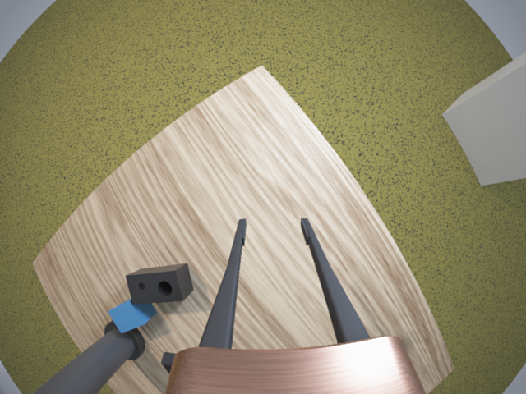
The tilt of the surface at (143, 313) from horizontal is 89 degrees.
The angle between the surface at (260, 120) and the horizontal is 0 degrees.
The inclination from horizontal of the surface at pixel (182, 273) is 90 degrees.
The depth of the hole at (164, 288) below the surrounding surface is 0.029 m.
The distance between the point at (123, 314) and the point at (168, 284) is 0.102 m.
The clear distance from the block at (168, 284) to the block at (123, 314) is 0.005 m.
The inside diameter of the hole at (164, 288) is 0.024 m.
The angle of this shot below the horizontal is 86 degrees.
